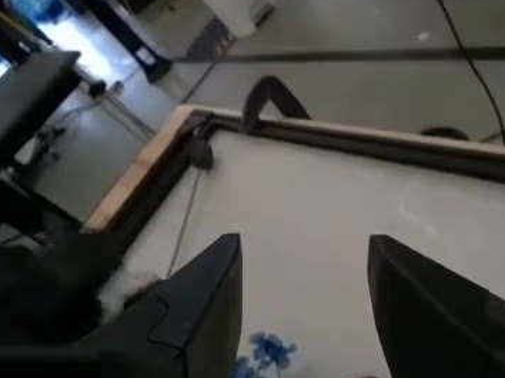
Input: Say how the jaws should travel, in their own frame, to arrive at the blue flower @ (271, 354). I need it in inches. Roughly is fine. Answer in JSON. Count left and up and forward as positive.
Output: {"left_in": 0, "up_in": -9, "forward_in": 9}
